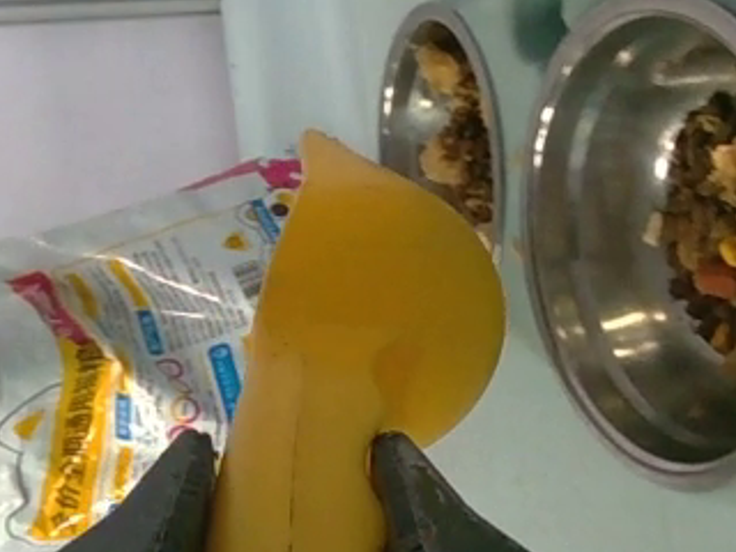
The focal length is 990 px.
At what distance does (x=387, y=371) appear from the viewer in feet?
0.56

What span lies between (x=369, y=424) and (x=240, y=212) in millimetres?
508

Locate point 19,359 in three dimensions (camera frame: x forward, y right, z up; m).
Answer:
(0.543, -0.197, -0.047)

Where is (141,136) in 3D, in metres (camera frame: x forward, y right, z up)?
(1.052, -0.244, 0.148)

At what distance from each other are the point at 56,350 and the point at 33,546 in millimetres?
144

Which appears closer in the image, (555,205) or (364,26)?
(555,205)

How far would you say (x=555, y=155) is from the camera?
1.063ft

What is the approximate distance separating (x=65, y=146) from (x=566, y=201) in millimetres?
799

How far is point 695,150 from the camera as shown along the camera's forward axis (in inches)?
12.01

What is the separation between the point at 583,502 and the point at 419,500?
13.30 inches

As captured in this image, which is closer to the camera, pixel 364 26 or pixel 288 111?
pixel 364 26

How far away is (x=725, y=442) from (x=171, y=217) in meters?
0.42

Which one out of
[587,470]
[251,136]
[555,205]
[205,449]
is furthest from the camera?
[251,136]

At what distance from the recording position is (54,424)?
1.854 feet

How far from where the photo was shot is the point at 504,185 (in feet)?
1.15

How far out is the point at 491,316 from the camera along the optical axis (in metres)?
0.20

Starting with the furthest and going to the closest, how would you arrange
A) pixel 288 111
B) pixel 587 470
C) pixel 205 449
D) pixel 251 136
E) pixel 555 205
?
pixel 251 136 → pixel 288 111 → pixel 587 470 → pixel 555 205 → pixel 205 449

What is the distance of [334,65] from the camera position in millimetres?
693

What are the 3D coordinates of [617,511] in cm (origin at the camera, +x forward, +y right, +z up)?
(40.1, 9.9, -9.5)

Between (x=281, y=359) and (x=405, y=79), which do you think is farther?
(x=405, y=79)

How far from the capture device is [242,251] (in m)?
0.62

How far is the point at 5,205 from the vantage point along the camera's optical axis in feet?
3.27

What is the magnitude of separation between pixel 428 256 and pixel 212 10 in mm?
959
